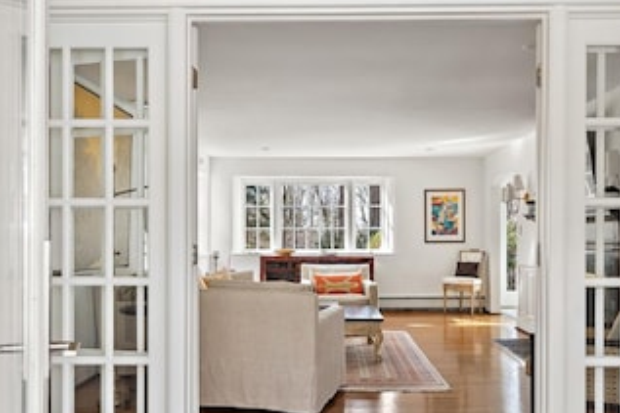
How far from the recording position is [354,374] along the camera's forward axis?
462cm

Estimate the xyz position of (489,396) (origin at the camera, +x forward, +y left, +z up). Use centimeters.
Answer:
(394, -126, -132)

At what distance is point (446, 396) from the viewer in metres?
3.96

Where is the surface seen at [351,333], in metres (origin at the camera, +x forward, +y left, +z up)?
(5.25, -0.38, -1.17)

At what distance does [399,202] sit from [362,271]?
4.08 ft

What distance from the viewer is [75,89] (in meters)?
2.72

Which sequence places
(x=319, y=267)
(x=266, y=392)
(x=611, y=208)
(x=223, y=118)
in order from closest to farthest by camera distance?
(x=611, y=208) < (x=266, y=392) < (x=223, y=118) < (x=319, y=267)

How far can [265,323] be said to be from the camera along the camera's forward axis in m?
3.73

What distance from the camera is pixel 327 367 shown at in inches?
153

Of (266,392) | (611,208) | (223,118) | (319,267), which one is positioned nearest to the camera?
(611,208)

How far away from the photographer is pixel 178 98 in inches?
103

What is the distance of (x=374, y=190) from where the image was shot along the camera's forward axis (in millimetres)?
9054

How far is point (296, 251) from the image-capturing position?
29.1ft

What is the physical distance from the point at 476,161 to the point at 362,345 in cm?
415

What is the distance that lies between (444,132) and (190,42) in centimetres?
472

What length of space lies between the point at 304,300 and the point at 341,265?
4.91 metres

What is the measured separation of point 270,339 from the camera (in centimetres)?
372

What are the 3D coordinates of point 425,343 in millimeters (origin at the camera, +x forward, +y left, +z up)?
(5945, -1203, -1428)

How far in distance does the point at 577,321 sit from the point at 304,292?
5.72ft

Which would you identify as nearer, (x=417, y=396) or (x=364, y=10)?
(x=364, y=10)

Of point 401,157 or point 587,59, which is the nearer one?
point 587,59

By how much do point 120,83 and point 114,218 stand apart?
0.60m

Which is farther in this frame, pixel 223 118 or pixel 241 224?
pixel 241 224
